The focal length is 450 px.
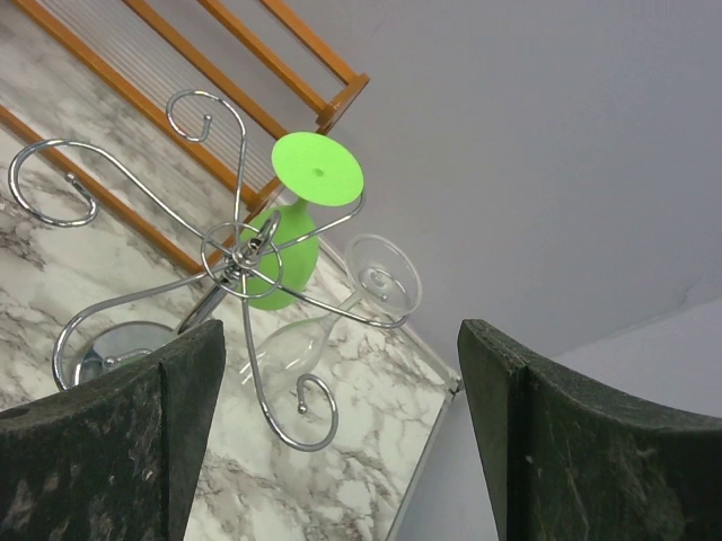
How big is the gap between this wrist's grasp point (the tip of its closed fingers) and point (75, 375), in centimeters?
44.6

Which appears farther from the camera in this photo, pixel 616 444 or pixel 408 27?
pixel 408 27

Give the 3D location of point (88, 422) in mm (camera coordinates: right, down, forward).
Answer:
(-45, 25, 73)

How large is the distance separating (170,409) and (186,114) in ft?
2.30

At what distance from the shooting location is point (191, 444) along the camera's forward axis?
0.12m

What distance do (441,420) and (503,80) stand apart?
1.782 ft

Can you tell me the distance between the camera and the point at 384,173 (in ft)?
2.20

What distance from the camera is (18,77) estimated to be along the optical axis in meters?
0.59

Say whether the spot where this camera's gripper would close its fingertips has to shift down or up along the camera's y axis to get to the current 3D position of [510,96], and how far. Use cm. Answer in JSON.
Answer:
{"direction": "up", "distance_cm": 23.1}

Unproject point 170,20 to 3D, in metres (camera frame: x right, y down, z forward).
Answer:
(-0.262, -0.343, 0.598)

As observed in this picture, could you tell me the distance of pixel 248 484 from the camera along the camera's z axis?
0.53 meters

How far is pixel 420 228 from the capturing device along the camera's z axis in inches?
27.38

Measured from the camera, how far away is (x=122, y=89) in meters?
0.49

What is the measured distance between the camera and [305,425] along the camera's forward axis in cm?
61.1

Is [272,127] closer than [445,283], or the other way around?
[272,127]

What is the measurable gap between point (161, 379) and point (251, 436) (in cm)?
50.7

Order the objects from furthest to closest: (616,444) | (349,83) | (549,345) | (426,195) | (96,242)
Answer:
(549,345) > (426,195) > (96,242) > (349,83) > (616,444)

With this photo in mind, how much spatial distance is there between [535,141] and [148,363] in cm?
55.0

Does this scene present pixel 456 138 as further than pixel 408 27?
Yes

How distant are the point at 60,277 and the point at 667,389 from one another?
2.365ft

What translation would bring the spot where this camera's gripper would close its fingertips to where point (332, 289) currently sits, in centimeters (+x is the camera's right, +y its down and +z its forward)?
(-4.5, 1.0, 60.2)

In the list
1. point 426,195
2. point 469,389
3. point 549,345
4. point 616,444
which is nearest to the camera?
point 616,444

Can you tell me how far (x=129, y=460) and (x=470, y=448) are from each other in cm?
69.4

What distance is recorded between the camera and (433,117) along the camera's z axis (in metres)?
0.59

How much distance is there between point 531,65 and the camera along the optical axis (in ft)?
1.66

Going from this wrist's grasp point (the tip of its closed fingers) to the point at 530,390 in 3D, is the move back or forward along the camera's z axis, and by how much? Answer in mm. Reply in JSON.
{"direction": "back", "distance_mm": 59}

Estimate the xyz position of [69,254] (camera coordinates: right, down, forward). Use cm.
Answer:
(-35.6, -2.2, 53.2)
